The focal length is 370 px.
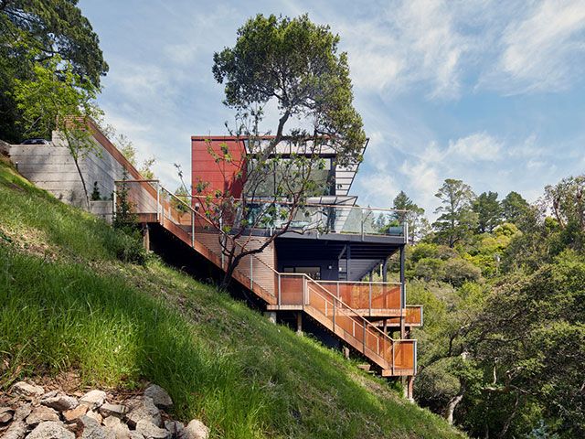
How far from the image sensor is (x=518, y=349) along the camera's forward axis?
15.3 m

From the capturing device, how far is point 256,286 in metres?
11.3

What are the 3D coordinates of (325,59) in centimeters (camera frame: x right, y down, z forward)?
(139, -666, 1543)

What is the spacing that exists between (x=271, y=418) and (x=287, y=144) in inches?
573

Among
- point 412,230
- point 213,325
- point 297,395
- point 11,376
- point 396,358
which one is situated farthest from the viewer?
point 412,230

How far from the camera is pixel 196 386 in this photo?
9.26 feet

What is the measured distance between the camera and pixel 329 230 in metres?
13.2

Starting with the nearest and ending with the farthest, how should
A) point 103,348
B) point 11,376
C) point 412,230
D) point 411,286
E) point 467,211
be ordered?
point 11,376
point 103,348
point 412,230
point 411,286
point 467,211

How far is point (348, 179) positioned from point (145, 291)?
1603 cm

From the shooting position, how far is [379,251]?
604 inches

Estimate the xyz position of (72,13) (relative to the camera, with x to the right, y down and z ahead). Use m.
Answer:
(-12.00, -11.26, 20.17)

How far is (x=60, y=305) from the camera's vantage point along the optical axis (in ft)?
9.20

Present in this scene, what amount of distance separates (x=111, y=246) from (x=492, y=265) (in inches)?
1759

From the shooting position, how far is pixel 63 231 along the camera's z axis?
6.25m

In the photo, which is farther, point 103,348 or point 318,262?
point 318,262

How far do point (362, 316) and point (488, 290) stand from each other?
440 inches

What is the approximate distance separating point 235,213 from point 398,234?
19.9 feet

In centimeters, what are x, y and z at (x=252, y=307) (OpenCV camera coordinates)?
(-120, 266, 1112)

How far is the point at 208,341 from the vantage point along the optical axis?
14.5 ft

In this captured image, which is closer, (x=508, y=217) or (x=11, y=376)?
(x=11, y=376)

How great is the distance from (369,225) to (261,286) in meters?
4.71

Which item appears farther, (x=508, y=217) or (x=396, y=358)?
(x=508, y=217)

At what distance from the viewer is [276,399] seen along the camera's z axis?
3539 mm
